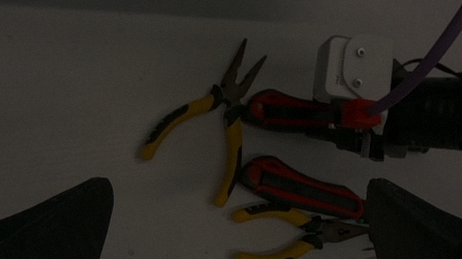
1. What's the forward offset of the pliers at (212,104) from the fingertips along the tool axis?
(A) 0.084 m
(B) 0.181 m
B
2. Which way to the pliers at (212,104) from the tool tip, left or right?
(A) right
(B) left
B
